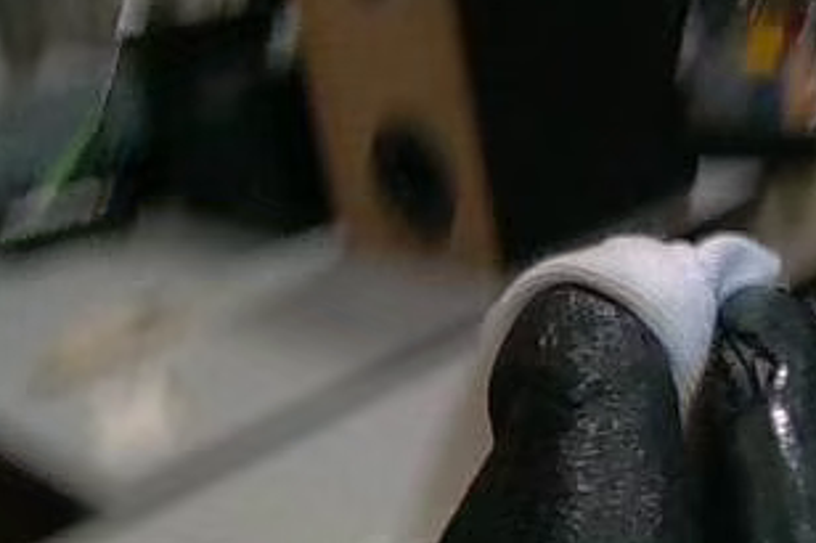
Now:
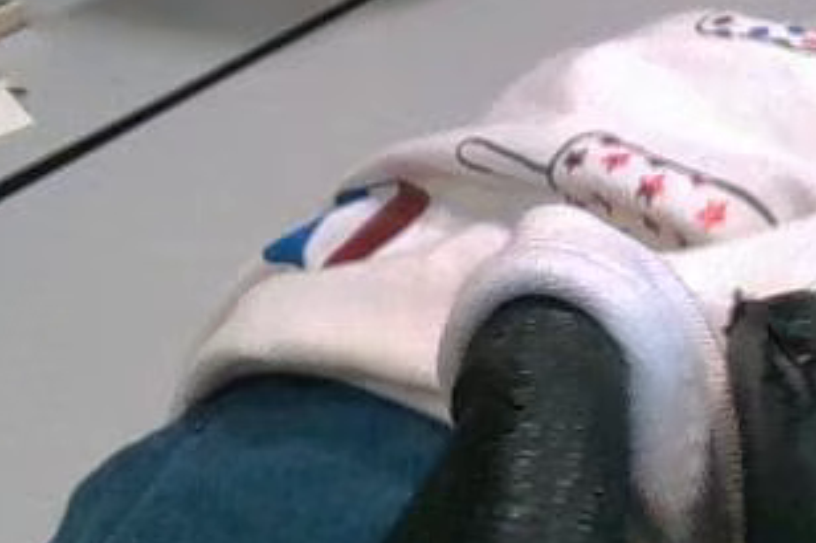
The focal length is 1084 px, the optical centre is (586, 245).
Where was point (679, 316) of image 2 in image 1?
moved
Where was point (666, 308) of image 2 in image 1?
moved
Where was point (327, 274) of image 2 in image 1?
out of view
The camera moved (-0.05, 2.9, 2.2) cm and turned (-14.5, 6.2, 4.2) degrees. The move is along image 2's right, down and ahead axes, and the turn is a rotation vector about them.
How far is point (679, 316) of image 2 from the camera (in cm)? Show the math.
In image 1: it moved, so can't triangulate
Depth by eye ≈ 9.2 cm
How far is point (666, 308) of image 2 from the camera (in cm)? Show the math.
In image 1: it moved, so can't triangulate
Depth by eye ≈ 9.1 cm
